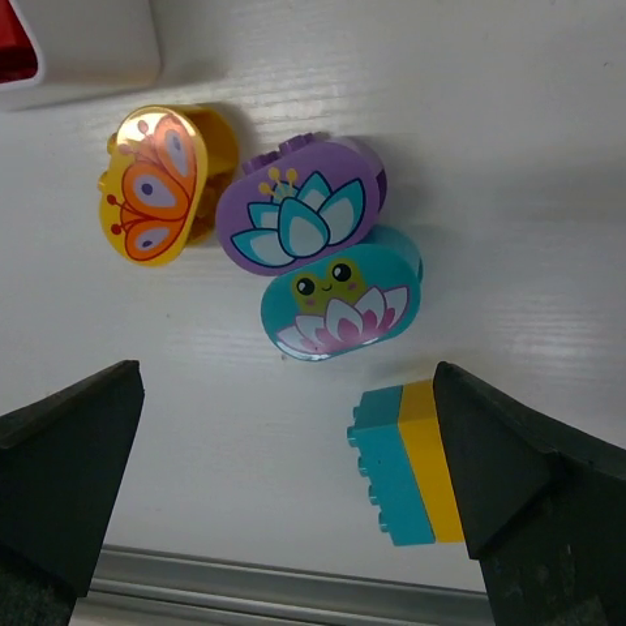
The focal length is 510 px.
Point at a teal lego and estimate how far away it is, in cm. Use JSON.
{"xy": [374, 433], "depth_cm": 21.0}
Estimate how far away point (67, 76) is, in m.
0.15
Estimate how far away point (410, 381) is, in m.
0.23
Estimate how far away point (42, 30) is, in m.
0.14
